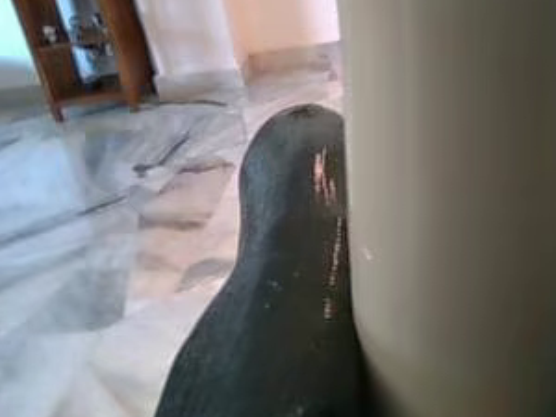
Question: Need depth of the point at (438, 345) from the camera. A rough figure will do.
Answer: approx. 6 cm

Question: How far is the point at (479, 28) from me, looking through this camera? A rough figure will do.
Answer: approx. 6 cm

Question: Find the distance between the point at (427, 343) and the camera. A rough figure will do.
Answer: approx. 6 cm

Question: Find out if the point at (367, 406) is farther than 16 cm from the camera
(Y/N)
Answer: N

